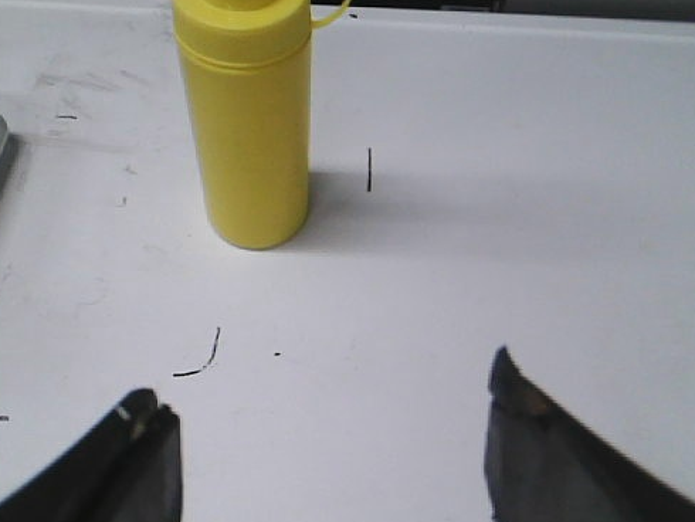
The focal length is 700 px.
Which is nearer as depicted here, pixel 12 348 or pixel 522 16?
pixel 12 348

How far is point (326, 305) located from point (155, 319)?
9.7 centimetres

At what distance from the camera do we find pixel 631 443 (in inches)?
14.45

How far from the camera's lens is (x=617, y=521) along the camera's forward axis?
0.074m

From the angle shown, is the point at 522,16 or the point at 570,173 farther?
the point at 522,16

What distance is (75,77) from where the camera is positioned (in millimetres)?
487

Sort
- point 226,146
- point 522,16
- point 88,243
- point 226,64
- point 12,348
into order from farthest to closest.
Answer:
point 522,16 > point 88,243 > point 12,348 > point 226,146 > point 226,64

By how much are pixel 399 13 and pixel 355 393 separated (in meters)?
0.316

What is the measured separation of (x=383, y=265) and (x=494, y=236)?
0.073m

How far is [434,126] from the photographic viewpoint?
1.578 ft

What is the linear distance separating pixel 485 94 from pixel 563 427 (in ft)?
1.430

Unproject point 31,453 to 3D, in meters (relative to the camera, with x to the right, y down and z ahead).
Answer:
(-0.156, 0.095, 0.343)

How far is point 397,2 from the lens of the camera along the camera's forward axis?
0.554 m

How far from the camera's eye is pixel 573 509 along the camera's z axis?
0.082 meters

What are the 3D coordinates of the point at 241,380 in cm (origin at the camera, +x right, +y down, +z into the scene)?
(-5.6, 6.4, 37.1)

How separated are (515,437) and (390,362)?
284mm

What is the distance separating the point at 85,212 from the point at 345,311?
173mm

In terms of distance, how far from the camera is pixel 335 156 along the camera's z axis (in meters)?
0.461

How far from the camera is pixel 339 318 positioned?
39.5 cm

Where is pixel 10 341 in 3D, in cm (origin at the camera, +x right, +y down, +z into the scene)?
(-18.3, 4.3, 37.4)

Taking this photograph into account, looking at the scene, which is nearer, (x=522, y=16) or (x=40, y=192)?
(x=40, y=192)

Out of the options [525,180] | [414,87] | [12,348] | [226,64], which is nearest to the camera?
[226,64]

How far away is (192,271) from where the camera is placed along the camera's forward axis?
405mm
